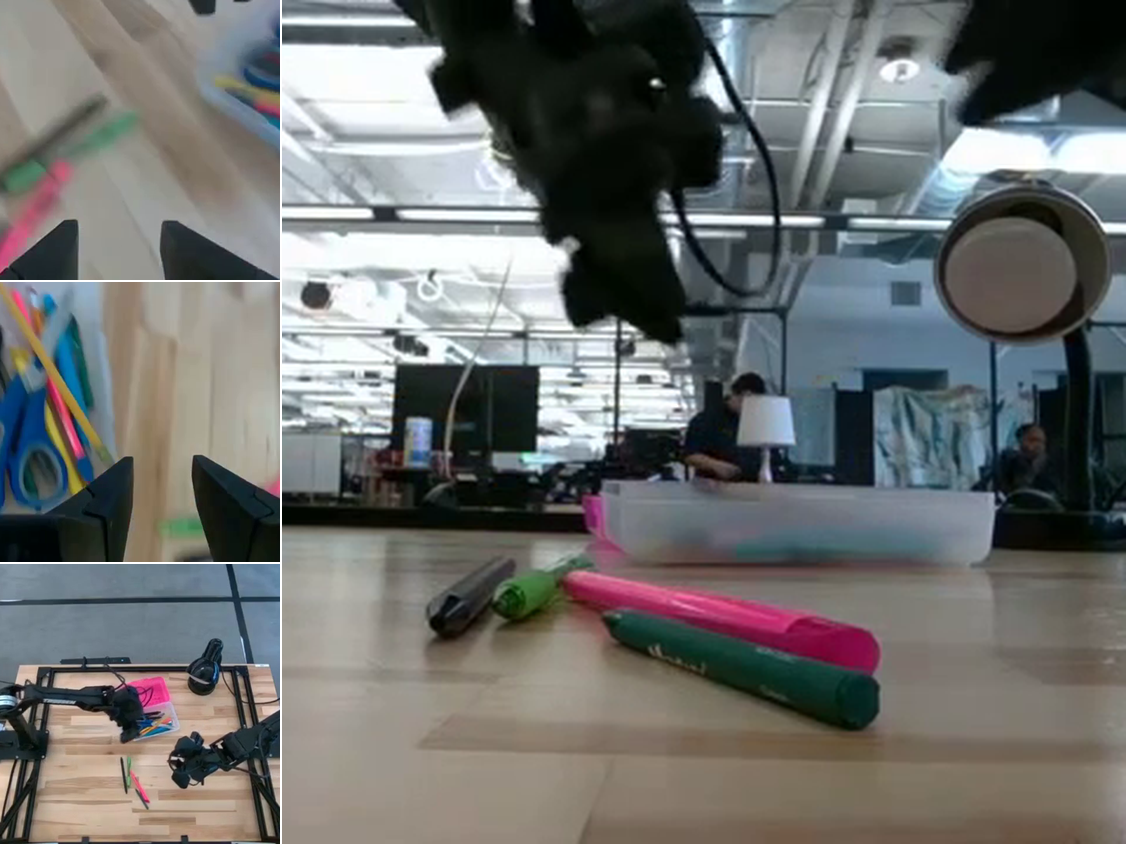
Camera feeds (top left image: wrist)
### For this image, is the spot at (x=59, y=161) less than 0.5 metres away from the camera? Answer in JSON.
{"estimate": true}

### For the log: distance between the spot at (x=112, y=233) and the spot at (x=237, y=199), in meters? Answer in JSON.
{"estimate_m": 0.097}

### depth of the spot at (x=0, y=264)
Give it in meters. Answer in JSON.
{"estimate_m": 0.283}

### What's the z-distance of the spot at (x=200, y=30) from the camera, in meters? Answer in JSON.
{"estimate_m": 0.376}

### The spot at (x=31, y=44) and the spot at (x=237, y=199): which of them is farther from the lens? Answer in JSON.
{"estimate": "spot at (x=31, y=44)"}

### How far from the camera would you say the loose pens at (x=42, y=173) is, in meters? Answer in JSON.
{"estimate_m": 0.318}

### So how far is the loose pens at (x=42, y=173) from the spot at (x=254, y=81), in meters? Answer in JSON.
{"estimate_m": 0.187}

